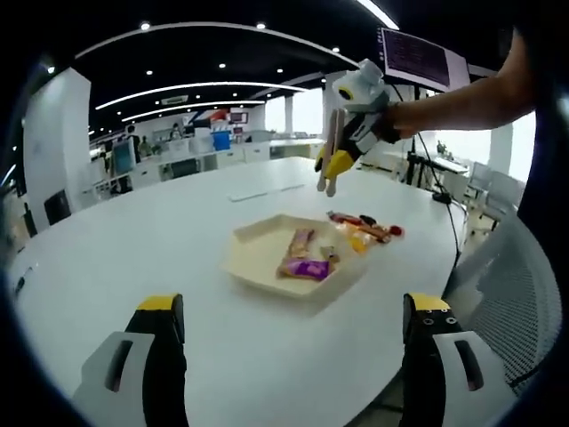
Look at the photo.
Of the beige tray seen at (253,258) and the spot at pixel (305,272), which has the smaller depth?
spot at pixel (305,272)

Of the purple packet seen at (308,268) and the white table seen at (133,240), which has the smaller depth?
purple packet

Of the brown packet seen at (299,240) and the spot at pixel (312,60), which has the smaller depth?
brown packet seen at (299,240)

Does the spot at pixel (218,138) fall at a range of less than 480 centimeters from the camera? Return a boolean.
True

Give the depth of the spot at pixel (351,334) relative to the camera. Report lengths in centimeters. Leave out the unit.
18.7

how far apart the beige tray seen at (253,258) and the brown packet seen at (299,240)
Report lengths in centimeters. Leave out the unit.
8.7

